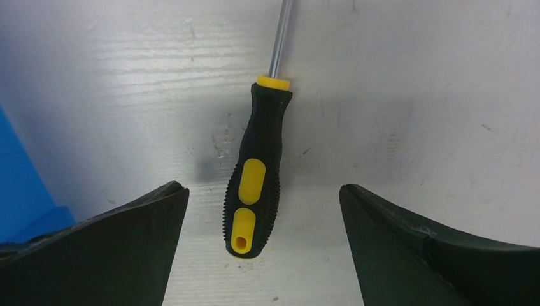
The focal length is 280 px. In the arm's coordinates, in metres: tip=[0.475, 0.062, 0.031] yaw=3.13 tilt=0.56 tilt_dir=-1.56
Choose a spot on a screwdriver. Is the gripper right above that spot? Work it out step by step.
Screwdriver: pixel (255, 185)
Where the gripper would land: (262, 186)
Gap right in the image: about -0.004 m
Gap up in the image: about 0.004 m
Image right, in the arm's axes = (cos(yaw), sin(yaw)) = (cos(3.13), sin(3.13)) = (-1.000, 0.012)
Image up, in the arm's axes = (-sin(yaw), cos(yaw)) = (-0.012, -1.000)
Move = gap right * image right + gap up * image up = -0.004 * (-1.000, 0.012) + 0.004 * (-0.012, -1.000) = (0.004, -0.004) m
Goal = tip + move = (0.475, 0.062) + (0.004, -0.004) = (0.479, 0.058) m
Distance to move = sqrt(0.004^2 + (-0.004)^2) = 0.006 m
Lined up (within 0.02 m)? 0.006 < 0.02, so yes
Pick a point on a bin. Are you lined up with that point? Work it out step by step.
Bin: pixel (19, 191)
Where the gripper would land: (262, 186)
Gap right in the image: about -0.135 m
Gap up in the image: about -0.005 m
Image right, in the arm's axes = (cos(yaw), sin(yaw)) = (cos(3.13), sin(3.13)) = (-1.000, 0.012)
Image up, in the arm's axes = (-sin(yaw), cos(yaw)) = (-0.012, -1.000)
Move = gap right * image right + gap up * image up = -0.135 * (-1.000, 0.012) + (-0.005) * (-0.012, -1.000) = (0.135, 0.003) m
Goal = tip + move = (0.475, 0.062) + (0.135, 0.003) = (0.610, 0.065) m
Distance to move = sqrt(0.135^2 + 0.003^2) = 0.135 m
Lined up (within 0.02 m)? 0.135 >= 0.02, so no
